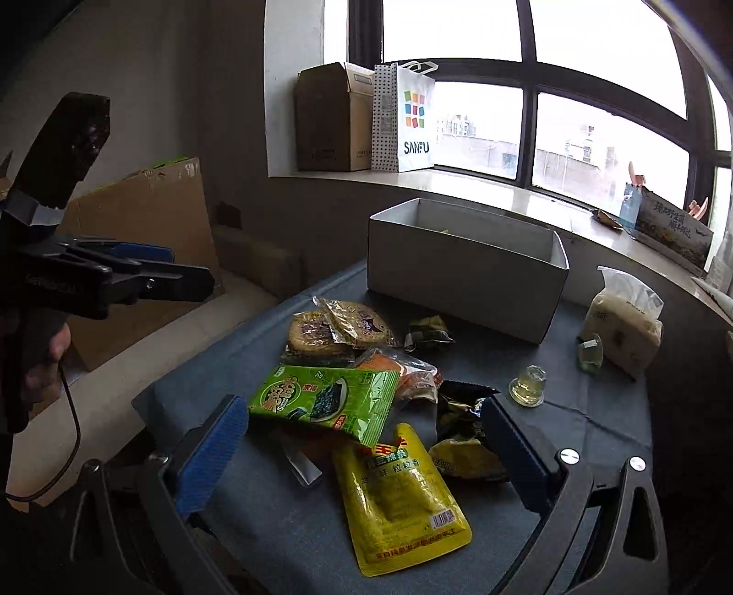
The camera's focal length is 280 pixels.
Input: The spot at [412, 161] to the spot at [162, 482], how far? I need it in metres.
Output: 1.054 m
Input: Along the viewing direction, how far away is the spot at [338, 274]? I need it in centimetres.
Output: 51.4 cm
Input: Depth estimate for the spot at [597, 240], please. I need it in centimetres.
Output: 38.3 cm
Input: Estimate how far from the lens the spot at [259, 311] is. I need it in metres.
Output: 0.872 m
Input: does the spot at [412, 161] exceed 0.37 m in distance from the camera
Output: yes
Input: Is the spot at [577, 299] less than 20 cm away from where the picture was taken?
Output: no
